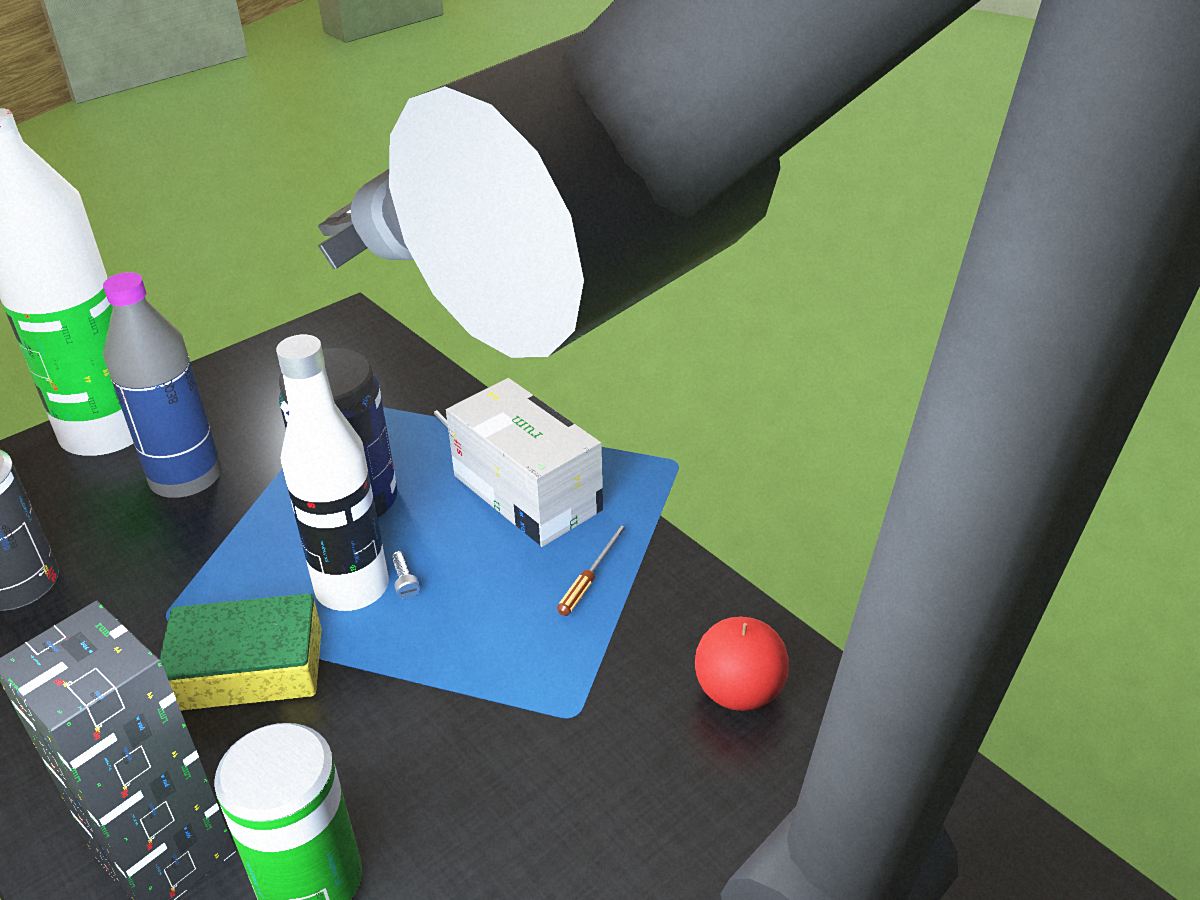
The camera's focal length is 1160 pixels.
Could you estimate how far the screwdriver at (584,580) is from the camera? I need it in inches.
Roughly 36.3 inches
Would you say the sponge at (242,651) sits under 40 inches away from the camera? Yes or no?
Yes
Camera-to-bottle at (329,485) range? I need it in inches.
Roughly 33.0 inches
